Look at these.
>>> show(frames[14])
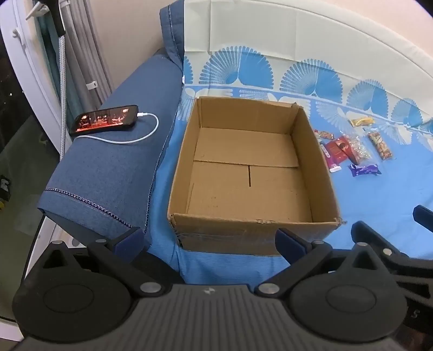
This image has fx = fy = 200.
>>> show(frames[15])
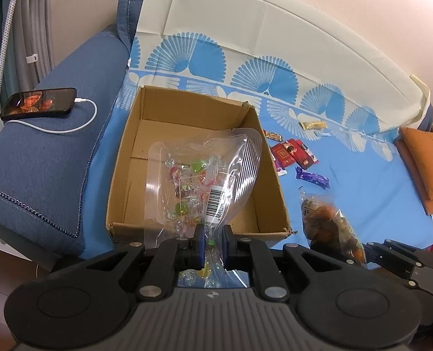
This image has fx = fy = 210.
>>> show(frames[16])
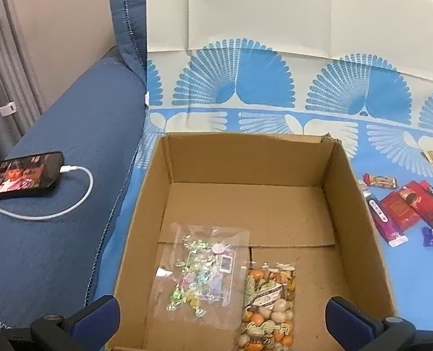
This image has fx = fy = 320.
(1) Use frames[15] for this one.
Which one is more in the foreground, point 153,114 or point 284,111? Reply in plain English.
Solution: That would be point 153,114.
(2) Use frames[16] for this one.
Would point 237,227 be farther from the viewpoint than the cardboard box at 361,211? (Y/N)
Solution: Y.
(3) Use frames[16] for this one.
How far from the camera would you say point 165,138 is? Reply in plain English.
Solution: Maybe 49.4 centimetres.
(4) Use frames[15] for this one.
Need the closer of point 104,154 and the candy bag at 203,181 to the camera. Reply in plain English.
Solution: The candy bag at 203,181.
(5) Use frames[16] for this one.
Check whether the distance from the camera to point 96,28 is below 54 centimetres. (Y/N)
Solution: N.
